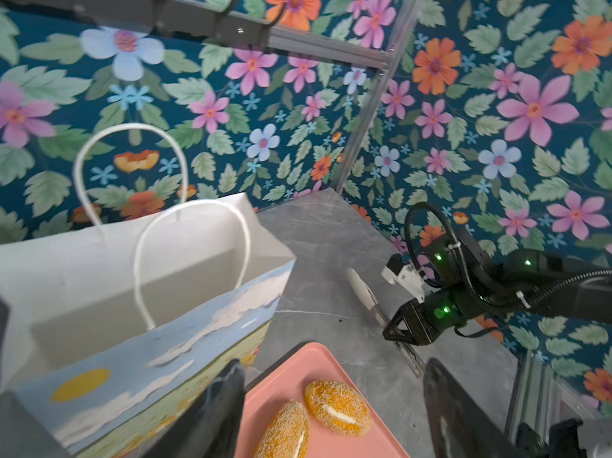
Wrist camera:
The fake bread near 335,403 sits 0.414 metres from the camera.
